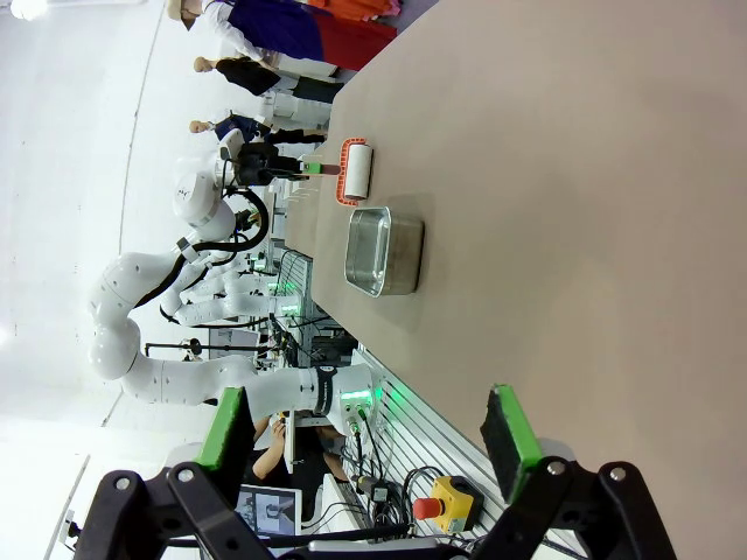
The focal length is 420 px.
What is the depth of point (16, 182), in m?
3.086
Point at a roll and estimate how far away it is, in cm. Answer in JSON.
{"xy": [358, 152], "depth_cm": 78.0}
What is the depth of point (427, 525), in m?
0.771
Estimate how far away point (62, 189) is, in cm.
329.7
